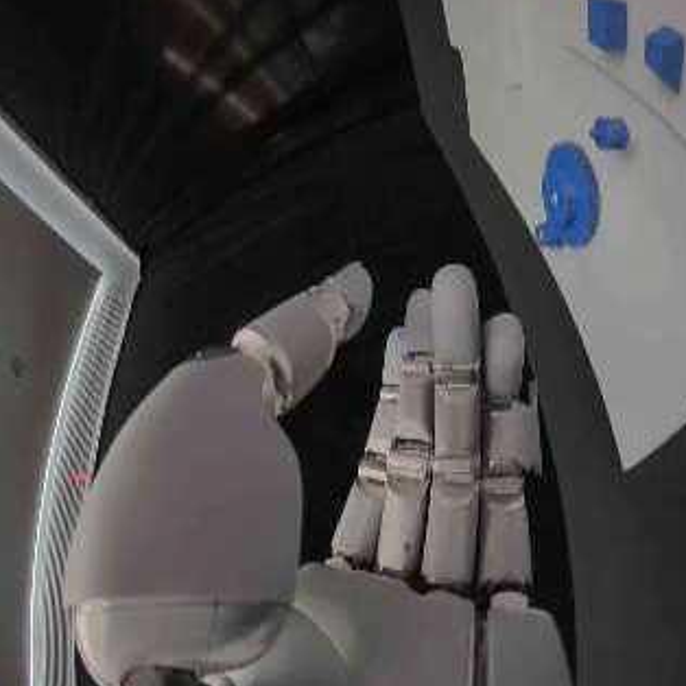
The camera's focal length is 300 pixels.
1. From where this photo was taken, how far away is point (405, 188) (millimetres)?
Point (405, 188) is at a depth of 911 millimetres.
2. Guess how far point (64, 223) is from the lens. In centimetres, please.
The estimated depth of point (64, 223) from the camera is 122.9 centimetres.
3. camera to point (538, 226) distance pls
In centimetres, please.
The distance from the camera to point (538, 226) is 21.6 centimetres.
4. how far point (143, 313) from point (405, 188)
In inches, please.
The Euclidean distance from point (143, 313) to point (405, 188) measures 54.7 inches.
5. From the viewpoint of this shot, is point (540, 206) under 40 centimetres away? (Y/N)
Y
